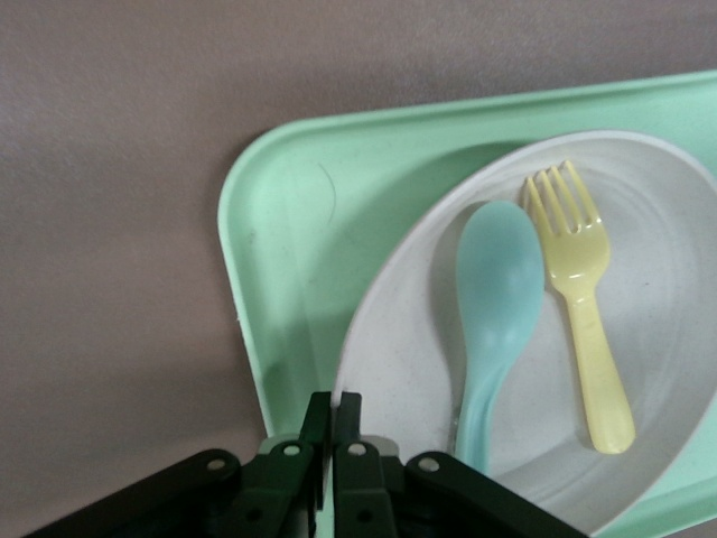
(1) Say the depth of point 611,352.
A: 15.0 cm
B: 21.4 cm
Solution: B
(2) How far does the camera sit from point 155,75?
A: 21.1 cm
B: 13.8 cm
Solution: B
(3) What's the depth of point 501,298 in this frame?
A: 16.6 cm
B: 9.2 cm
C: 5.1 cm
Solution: A
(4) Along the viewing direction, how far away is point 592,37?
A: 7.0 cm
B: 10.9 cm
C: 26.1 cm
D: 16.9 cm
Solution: D
